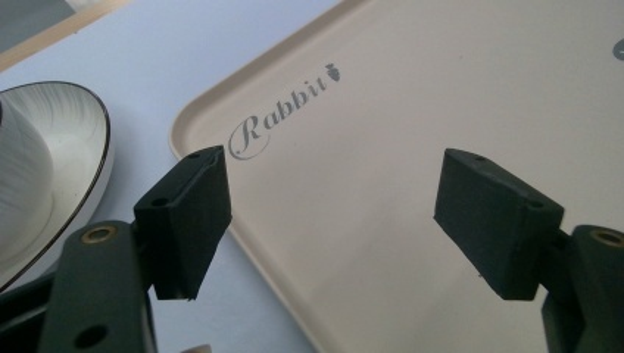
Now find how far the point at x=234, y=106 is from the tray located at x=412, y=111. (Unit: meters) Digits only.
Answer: 0.126
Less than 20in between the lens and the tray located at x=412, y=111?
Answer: yes
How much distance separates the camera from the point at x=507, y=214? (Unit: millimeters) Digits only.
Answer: 79
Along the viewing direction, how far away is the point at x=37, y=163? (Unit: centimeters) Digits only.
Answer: 17.4
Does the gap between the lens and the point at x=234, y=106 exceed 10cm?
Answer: yes
